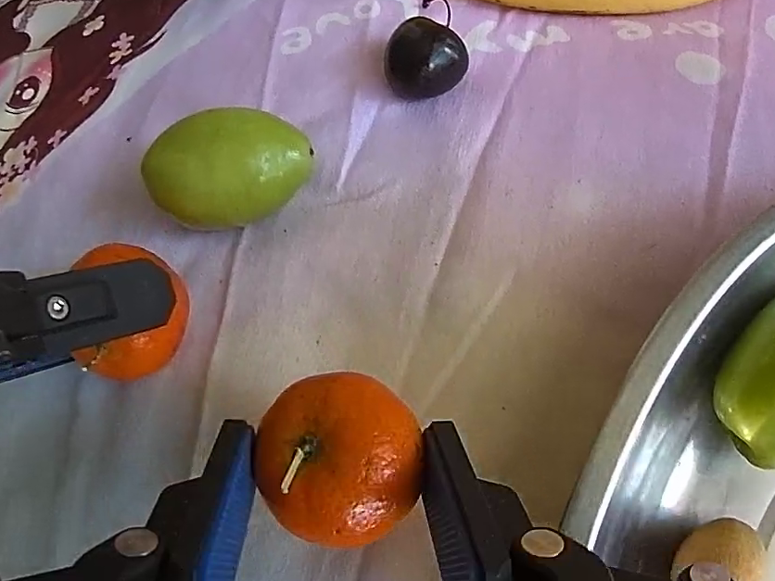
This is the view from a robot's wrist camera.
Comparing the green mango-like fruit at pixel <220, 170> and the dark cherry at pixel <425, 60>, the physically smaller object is the dark cherry.
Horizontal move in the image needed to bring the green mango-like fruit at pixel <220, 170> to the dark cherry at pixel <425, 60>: right.
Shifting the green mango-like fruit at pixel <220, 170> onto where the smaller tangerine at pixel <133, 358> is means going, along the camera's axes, 2.4 cm left, 5.4 cm down and 0.9 cm back.
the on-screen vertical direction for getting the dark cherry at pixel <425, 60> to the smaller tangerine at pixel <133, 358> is down
